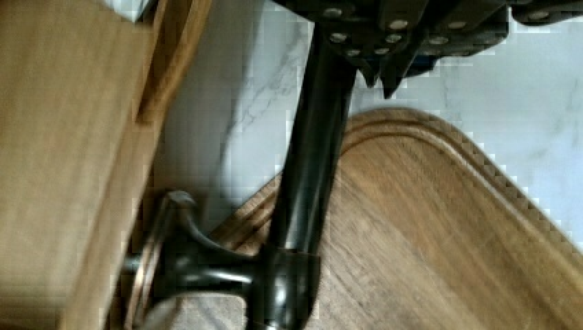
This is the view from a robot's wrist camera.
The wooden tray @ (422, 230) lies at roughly 0.227 metres from the camera.
